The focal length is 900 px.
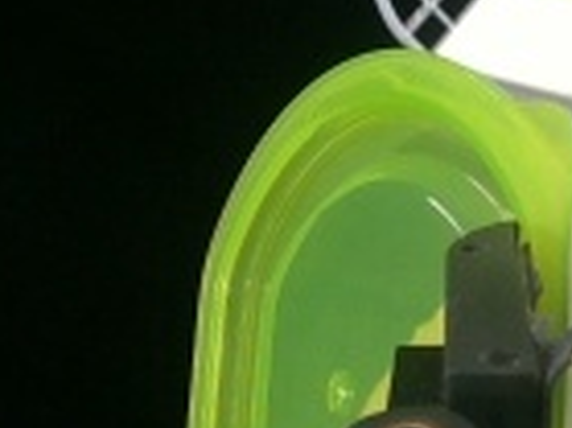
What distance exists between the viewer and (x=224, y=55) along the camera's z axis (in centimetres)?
118.2

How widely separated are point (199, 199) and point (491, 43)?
0.94 meters

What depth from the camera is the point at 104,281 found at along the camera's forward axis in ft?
4.04

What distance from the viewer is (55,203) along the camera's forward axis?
3.905ft

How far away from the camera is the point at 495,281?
0.304ft

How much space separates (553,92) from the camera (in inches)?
10.08

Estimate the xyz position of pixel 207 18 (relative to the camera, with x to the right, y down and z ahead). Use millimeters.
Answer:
(-89, -242, 1166)

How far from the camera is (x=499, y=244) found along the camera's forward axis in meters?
0.11

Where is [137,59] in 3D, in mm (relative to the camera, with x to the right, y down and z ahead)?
(-171, -187, 1161)

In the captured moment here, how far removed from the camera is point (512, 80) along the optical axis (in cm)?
27.9

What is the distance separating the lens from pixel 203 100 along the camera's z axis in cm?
119.2

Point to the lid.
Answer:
(327, 314)
